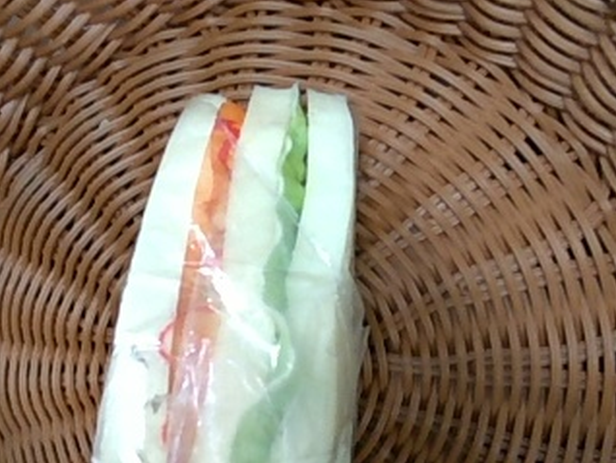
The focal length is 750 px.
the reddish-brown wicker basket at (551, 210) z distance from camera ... 21.3 centimeters
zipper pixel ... can't see any zipper
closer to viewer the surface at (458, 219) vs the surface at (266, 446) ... the surface at (266, 446)
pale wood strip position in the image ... can't see any pale wood strip
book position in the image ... not visible
